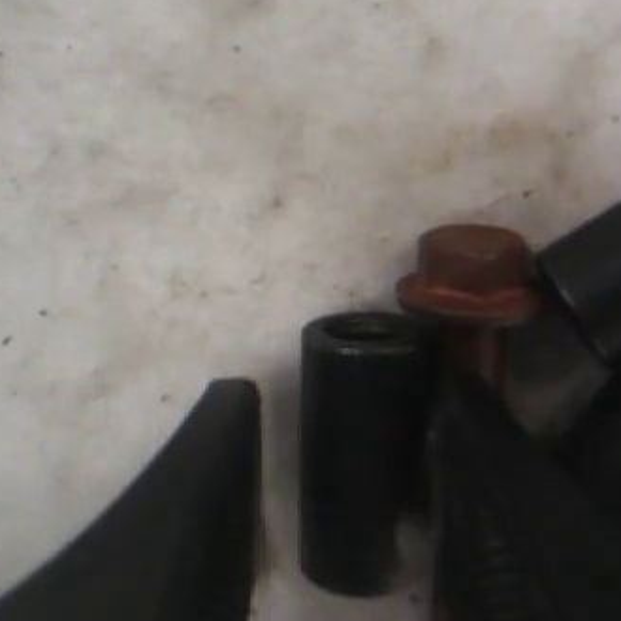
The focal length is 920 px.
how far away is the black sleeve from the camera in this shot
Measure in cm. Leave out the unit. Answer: 11.8
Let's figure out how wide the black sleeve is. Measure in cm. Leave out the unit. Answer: 1.6
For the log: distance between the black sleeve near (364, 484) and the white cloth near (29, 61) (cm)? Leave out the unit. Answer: 7.2
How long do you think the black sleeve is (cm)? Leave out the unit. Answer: 3.6
